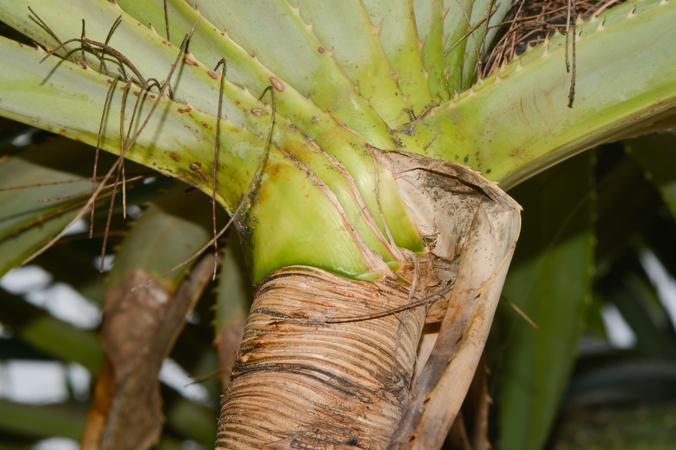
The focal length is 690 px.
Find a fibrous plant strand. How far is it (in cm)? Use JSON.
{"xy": [120, 157], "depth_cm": 25.6}
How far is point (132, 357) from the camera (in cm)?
36.2
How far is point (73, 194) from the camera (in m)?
0.349
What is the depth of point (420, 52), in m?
0.279
